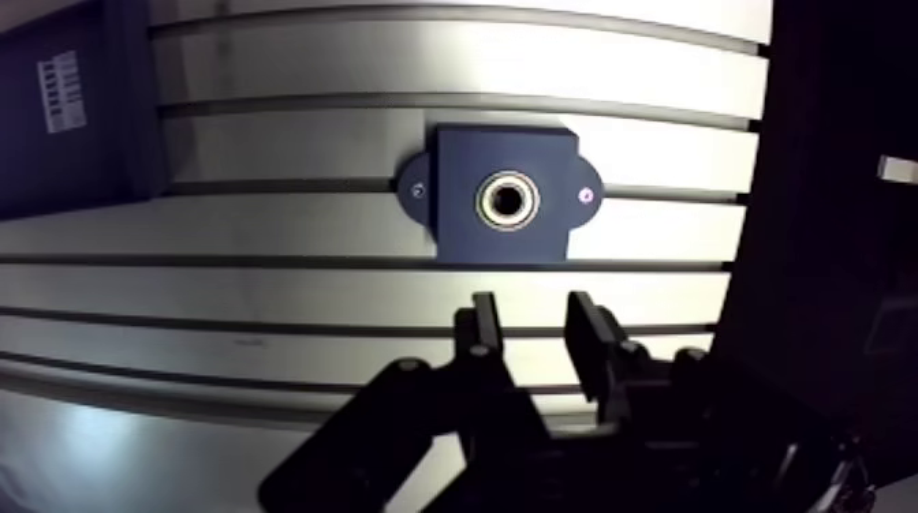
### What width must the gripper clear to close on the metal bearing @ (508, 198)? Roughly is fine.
0.03 meters, roughly.

